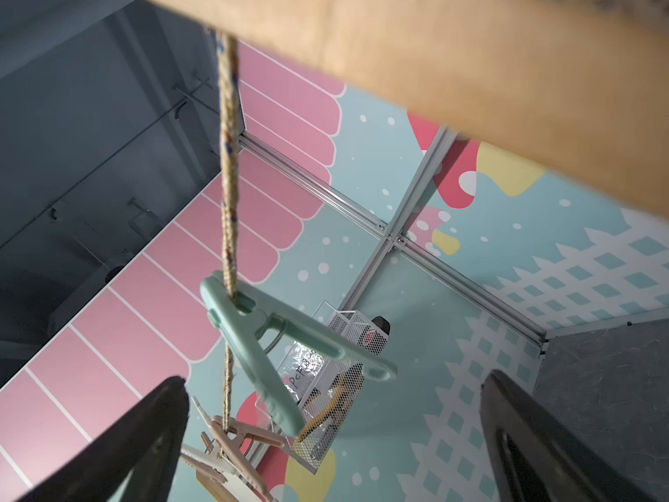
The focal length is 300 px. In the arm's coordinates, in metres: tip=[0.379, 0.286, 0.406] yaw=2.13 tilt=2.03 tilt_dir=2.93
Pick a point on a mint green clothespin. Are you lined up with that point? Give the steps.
Mint green clothespin: pixel (242, 319)
Spot straight below the gripper: (332, 398)
Error right in the picture ~ -0.001 m
Error up in the picture ~ -0.001 m
Picture right, in the arm's axes = (cos(yaw), sin(yaw)) = (cos(2.13), sin(2.13)) = (-0.531, 0.848)
Picture up, in the arm's axes = (-sin(yaw), cos(yaw)) = (-0.848, -0.531)
Move = error right * picture right + error up * picture up = -0.001 * (-0.531, 0.848) + (-0.001) * (-0.848, -0.531) = (0.001, 0.000) m
Goal = tip + move = (0.379, 0.286) + (0.001, 0.000) = (0.380, 0.286) m
Length of the move = sqrt(0.001**2 + 0.000**2) = 0.001 m
Lined up (within 0.02 m)? 0.001 < 0.02, so yes
